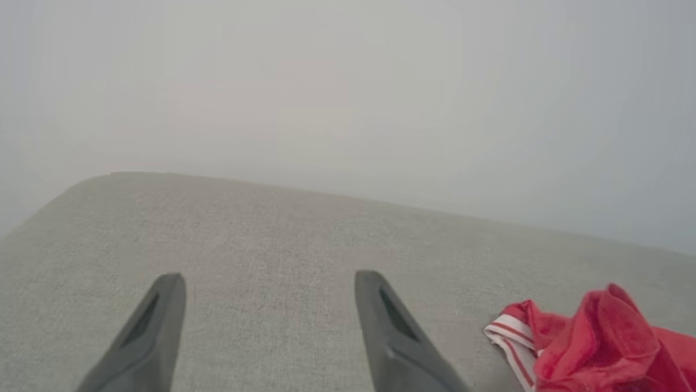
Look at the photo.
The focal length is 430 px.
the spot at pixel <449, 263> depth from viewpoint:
40.6 centimeters.
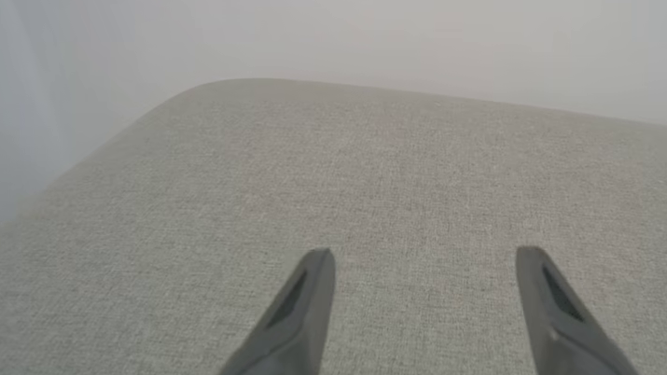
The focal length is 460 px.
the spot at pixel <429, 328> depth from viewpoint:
22.6 centimeters.
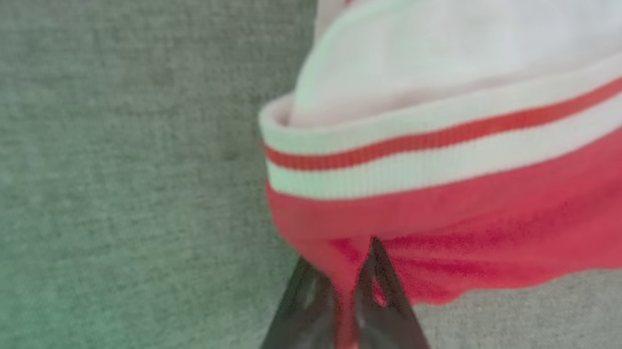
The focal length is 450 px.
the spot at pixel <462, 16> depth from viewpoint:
9.0 centimeters.
